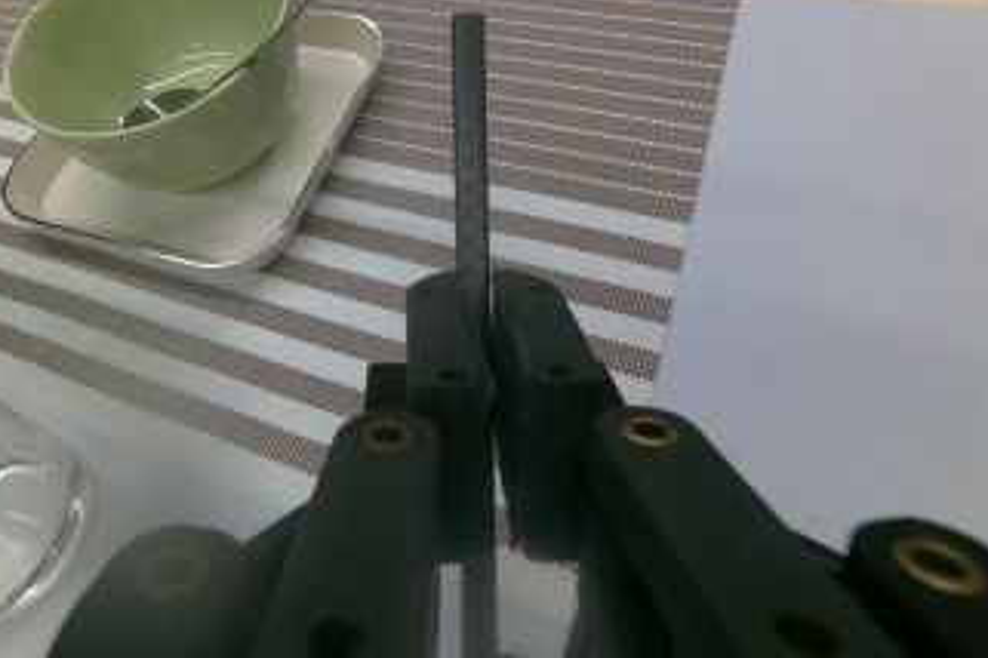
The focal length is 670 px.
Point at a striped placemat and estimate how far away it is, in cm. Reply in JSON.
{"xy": [204, 367], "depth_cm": 26.0}
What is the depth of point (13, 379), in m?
0.272
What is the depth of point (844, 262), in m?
0.237
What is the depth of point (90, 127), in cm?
30.0
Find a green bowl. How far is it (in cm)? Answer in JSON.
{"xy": [152, 19], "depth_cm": 31.4}
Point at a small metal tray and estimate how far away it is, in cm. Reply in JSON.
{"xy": [220, 229], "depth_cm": 29.1}
